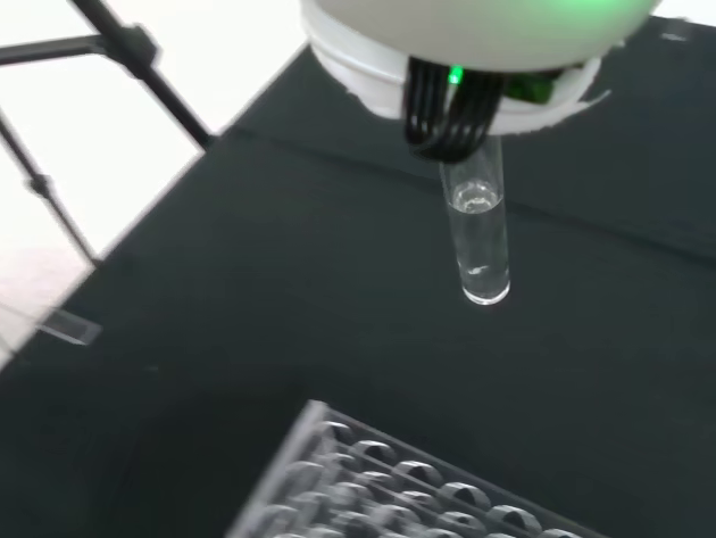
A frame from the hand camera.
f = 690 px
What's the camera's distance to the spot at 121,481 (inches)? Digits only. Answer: 16.6
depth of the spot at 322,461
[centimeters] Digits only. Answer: 39.2
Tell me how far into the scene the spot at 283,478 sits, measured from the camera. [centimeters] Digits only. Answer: 36.1
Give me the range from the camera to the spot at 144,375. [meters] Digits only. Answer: 0.472
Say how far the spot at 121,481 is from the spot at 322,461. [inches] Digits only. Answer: 5.0
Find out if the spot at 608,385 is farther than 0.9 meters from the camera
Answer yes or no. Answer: no
